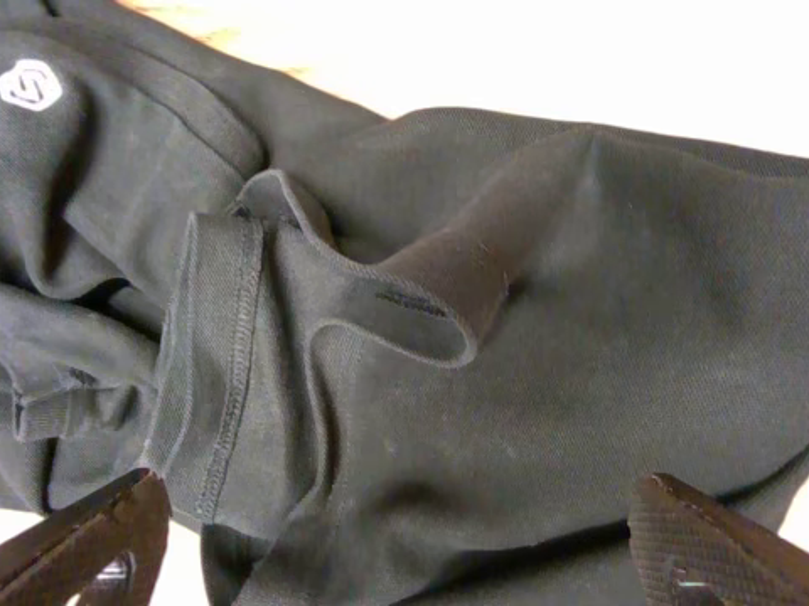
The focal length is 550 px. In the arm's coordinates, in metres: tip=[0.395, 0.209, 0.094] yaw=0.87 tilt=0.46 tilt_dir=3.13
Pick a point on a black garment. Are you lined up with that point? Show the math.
Black garment: pixel (427, 318)
Spot straight below the gripper: (470, 399)
Offset right in the image ≈ -0.011 m
Offset up in the image ≈ 0.025 m
Image right, in the arm's axes = (cos(yaw), sin(yaw)) = (cos(0.87), sin(0.87)) = (0.645, 0.764)
Image up, in the arm's axes = (-sin(yaw), cos(yaw)) = (-0.764, 0.645)
Move = offset right × image right + offset up × image up = -0.011 × (0.645, 0.764) + 0.025 × (-0.764, 0.645) = (-0.026, 0.008) m
New position = tip + move = (0.395, 0.209) + (-0.026, 0.008) = (0.369, 0.217) m
Distance to move = √((-0.026)² + 0.008²) = 0.027 m
Lined up (within 0.02 m)? 0.027 ≥ 0.02, so no
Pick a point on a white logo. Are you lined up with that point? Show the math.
White logo: pixel (29, 86)
Spot straight below the gripper: (470, 399)
Offset right in the image ≈ -0.149 m
Offset up in the image ≈ 0.099 m
Image right, in the arm's axes = (cos(yaw), sin(yaw)) = (cos(0.87), sin(0.87)) = (0.645, 0.764)
Image up, in the arm's axes = (-sin(yaw), cos(yaw)) = (-0.764, 0.645)
Move = offset right × image right + offset up × image up = -0.149 × (0.645, 0.764) + 0.099 × (-0.764, 0.645) = (-0.172, -0.050) m
New position = tip + move = (0.395, 0.209) + (-0.172, -0.050) = (0.223, 0.159) m
Distance to move = √((-0.172)² + (-0.050)²) = 0.179 m
Lined up (within 0.02 m)? 0.179 ≥ 0.02, so no
